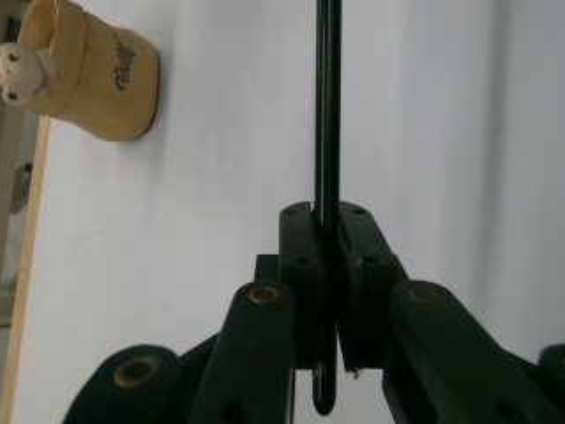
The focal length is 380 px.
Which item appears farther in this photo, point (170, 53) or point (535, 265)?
point (170, 53)

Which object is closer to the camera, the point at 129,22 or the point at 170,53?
the point at 170,53

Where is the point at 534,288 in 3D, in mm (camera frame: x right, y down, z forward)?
(90, 27, 136)

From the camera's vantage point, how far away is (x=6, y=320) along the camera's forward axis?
4.162 feet

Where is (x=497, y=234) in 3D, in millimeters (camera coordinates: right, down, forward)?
(82, 8, 145)

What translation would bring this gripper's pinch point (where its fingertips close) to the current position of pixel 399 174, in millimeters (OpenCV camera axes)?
(43, -24, 57)

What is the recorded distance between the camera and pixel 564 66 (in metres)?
0.137

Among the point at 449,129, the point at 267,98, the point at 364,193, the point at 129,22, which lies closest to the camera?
the point at 449,129

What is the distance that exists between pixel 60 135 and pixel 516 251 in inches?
16.36

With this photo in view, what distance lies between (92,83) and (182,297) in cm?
15.3

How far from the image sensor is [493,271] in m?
0.144

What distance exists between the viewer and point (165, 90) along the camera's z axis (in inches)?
11.35

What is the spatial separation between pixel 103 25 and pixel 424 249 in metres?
0.255

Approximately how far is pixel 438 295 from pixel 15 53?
25.3 cm

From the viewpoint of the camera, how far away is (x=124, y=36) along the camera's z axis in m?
0.272

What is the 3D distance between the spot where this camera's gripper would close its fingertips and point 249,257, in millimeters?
112

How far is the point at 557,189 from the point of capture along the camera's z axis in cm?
13.5

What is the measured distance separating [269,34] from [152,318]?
8.03 inches

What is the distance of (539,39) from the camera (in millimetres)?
143

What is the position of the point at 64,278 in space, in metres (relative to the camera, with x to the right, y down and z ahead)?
(-0.204, 0.062, 0.357)

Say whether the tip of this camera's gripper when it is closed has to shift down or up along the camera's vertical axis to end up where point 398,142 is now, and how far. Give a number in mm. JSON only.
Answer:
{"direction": "up", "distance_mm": 39}

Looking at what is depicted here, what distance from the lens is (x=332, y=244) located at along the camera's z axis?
93 mm

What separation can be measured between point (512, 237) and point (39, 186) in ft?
1.636

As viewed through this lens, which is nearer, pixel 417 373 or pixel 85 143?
pixel 417 373

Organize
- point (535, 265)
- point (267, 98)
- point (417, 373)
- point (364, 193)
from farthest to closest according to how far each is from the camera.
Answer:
point (267, 98) → point (364, 193) → point (535, 265) → point (417, 373)

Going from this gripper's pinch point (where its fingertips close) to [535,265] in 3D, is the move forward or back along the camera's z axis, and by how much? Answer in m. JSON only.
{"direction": "forward", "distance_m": 0.023}

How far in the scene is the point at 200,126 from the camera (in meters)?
0.258
